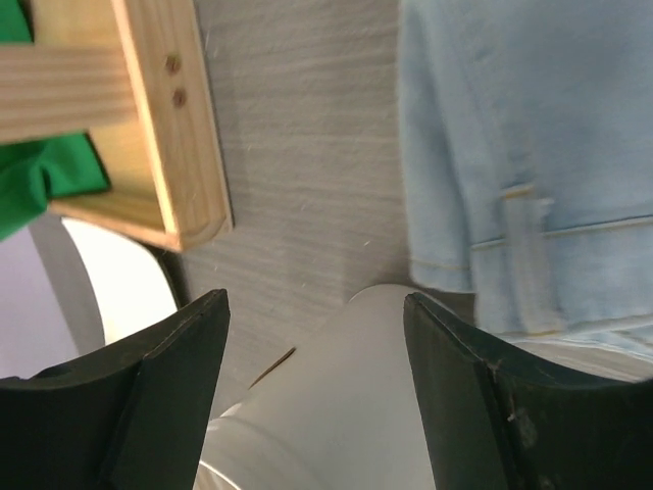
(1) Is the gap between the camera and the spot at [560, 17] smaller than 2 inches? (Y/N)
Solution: N
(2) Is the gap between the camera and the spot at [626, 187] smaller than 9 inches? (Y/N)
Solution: Y
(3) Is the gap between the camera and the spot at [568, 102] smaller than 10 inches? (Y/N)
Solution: Y
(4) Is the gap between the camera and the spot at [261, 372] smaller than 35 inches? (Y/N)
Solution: Y
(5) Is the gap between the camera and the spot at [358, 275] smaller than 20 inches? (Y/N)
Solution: Y
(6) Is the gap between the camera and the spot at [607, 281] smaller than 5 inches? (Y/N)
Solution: N
